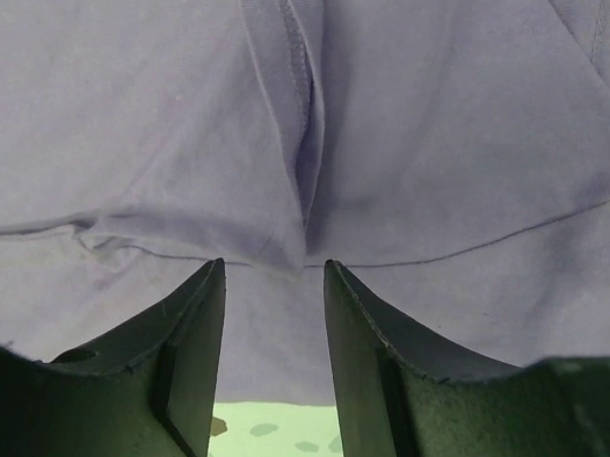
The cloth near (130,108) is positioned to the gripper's left.
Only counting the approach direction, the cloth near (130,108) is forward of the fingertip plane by 7 centimeters.
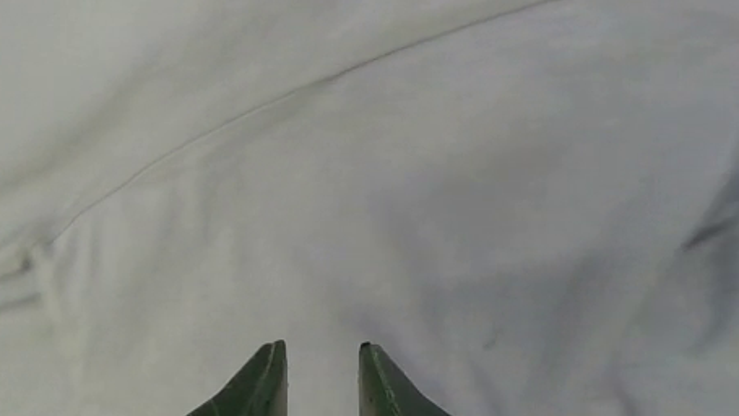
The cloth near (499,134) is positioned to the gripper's right.
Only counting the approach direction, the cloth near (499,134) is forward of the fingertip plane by 7 centimeters.
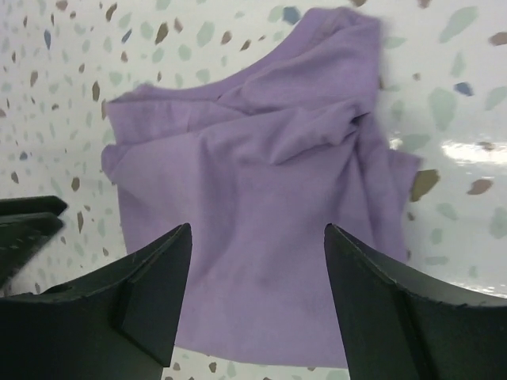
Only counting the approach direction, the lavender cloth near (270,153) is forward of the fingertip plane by 7 centimeters.
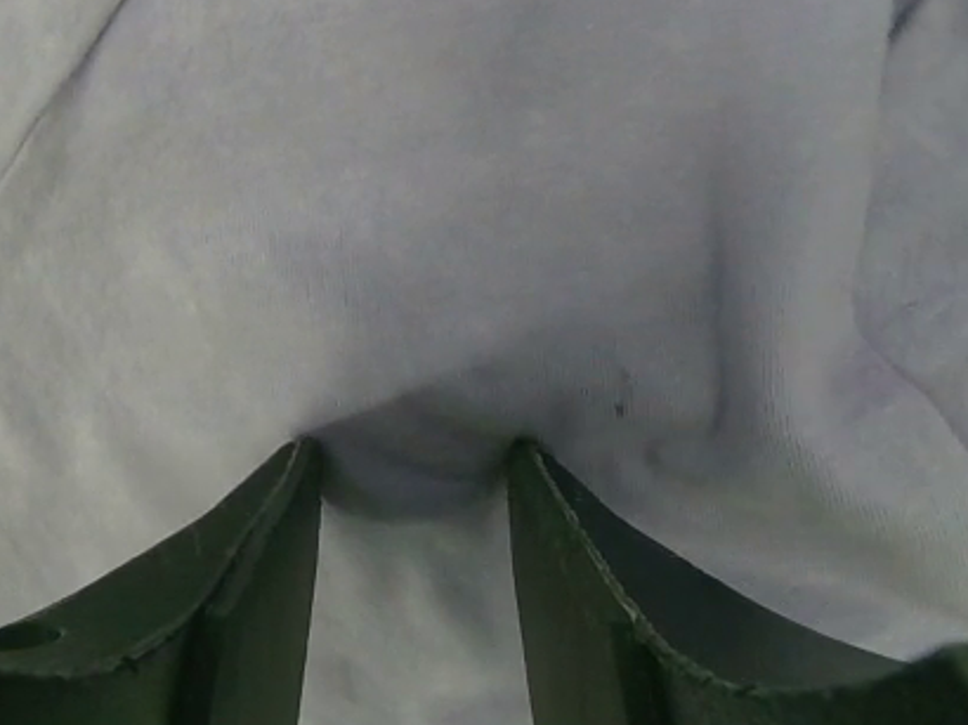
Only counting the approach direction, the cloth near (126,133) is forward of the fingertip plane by 3 centimeters.
